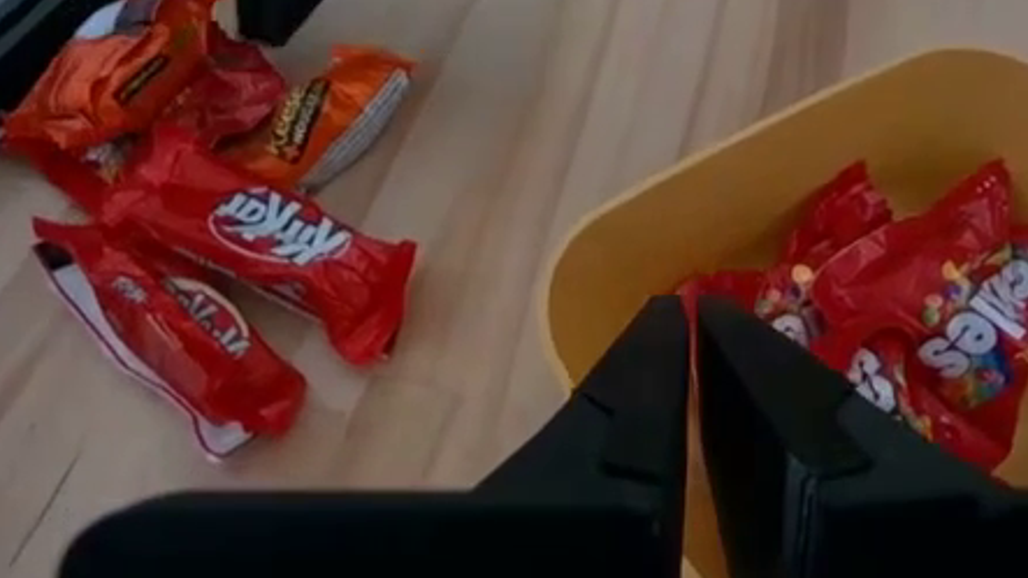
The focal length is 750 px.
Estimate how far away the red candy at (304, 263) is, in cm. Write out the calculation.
Real size ~ 8.6 cm
Edge pixels: (126, 174), (402, 312)
Size in pixels = sqrt((402 - 126)**2 + (312 - 174)**2) = 309 px
Distance from the camera = focal length * real size / size in pixels = 750 * 8.6 / 309 = 20.9 cm
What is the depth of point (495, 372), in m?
0.207
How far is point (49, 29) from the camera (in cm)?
26.4
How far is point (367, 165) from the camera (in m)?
0.248
